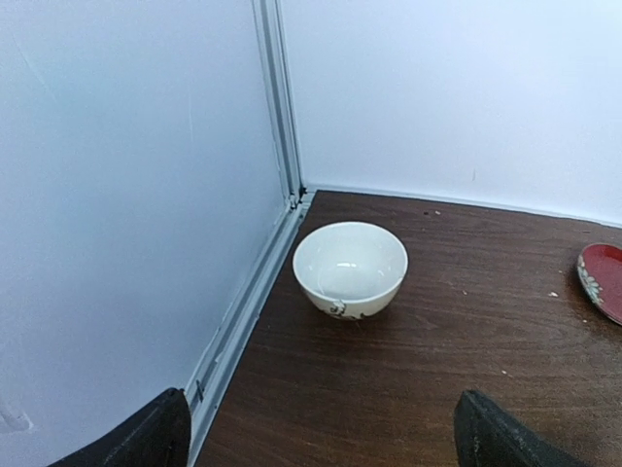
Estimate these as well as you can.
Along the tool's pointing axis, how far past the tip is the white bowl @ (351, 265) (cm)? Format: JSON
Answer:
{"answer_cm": 27.3}
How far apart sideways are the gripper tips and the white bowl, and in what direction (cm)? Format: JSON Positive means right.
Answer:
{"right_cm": 3.3}
